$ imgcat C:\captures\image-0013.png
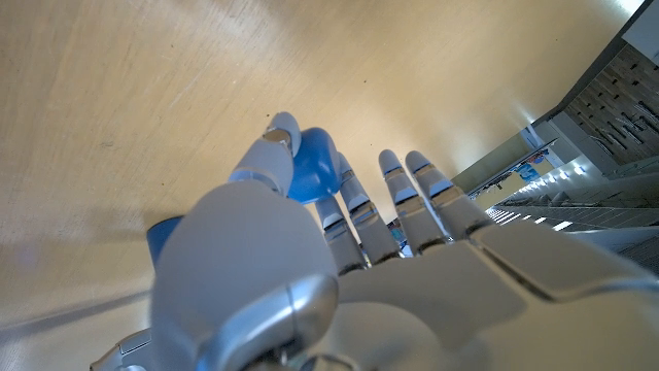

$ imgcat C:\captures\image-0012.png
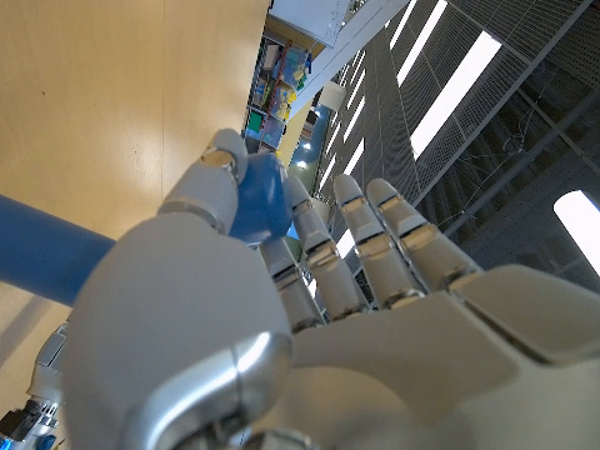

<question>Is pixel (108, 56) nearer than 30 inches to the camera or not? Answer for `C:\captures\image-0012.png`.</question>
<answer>Yes.</answer>
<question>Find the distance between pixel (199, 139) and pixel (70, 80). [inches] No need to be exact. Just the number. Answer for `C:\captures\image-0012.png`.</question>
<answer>25</answer>
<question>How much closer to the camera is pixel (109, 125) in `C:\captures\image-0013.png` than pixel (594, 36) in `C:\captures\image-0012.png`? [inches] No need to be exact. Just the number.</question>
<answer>81</answer>
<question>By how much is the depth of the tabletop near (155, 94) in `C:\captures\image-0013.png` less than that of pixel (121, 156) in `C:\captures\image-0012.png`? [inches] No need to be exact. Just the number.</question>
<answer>15</answer>
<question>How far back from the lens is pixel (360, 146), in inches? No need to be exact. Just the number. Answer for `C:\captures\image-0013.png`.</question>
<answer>17</answer>
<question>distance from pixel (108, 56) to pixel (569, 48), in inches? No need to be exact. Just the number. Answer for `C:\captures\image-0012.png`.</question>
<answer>129</answer>
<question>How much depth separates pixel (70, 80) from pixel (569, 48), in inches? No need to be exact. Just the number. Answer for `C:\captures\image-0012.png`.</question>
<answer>80</answer>
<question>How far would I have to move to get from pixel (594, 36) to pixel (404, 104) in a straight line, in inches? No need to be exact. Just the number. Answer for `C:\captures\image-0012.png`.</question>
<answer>119</answer>
